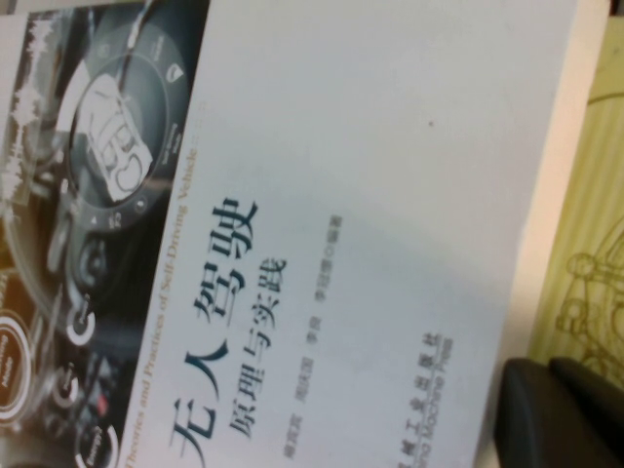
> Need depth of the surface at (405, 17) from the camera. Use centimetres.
About 12.5 cm
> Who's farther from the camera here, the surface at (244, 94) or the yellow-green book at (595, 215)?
The surface at (244, 94)
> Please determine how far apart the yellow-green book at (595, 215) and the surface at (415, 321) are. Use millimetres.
About 42 mm
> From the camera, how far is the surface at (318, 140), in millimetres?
About 135 mm
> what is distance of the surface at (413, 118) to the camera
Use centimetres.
About 12.2 cm
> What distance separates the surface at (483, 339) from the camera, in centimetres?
About 11.2 cm
